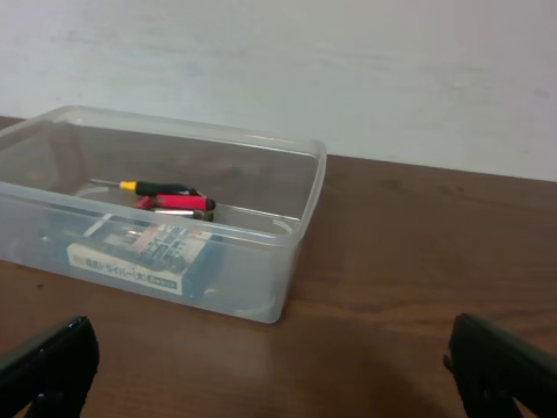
fingertips to the container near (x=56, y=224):
26.6 centimeters
